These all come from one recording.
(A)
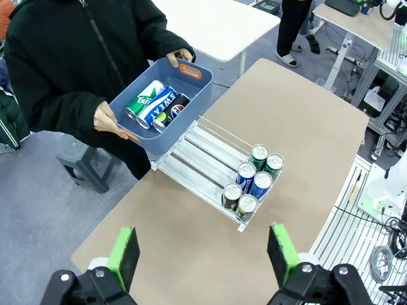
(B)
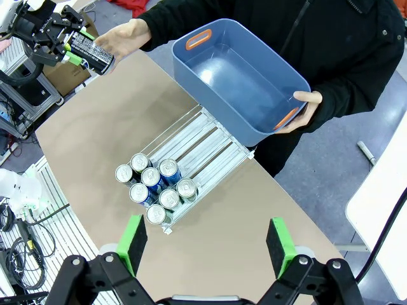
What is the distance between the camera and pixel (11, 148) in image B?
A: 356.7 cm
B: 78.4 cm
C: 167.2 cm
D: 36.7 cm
C

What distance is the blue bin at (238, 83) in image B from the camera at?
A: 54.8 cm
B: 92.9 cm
A

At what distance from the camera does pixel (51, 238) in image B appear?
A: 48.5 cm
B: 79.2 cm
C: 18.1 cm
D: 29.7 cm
B

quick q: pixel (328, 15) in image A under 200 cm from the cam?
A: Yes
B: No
A

